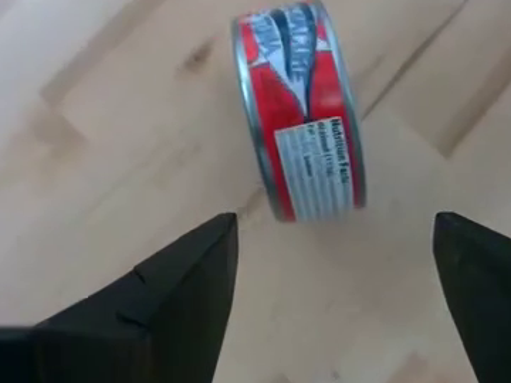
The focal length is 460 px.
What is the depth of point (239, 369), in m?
0.212
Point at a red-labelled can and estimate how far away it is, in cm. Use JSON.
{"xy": [300, 109], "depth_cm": 14.4}
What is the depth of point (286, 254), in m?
0.219
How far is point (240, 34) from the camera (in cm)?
15.5
